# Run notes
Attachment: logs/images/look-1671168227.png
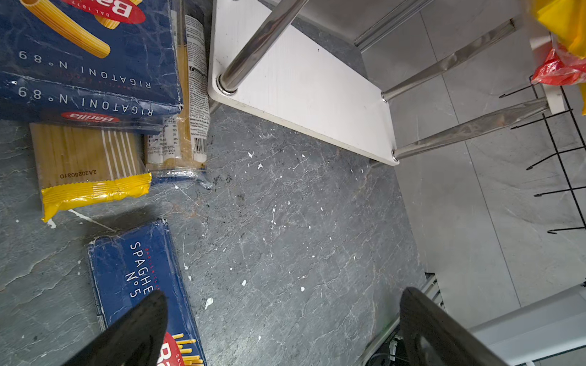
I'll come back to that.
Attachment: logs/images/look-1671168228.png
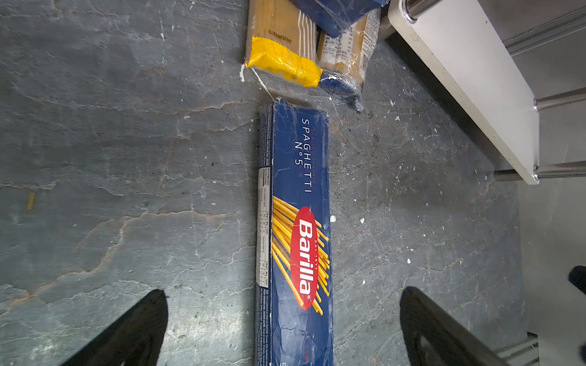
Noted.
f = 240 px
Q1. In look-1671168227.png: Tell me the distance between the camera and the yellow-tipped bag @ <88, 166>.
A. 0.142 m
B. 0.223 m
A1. B.

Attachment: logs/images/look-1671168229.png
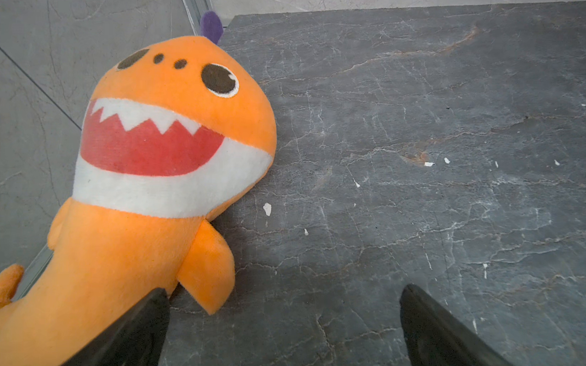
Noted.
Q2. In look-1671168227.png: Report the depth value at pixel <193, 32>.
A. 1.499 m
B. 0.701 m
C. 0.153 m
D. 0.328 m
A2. D.

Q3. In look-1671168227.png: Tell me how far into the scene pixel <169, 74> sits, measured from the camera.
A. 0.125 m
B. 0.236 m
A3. B.

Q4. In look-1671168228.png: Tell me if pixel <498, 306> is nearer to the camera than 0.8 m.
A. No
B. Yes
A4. B.

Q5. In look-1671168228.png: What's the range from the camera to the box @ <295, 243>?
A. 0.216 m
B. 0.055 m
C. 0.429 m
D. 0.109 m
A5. A.

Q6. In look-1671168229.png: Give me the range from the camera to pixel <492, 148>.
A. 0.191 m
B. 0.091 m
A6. A.

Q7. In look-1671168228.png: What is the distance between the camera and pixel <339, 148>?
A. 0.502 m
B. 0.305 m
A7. B.

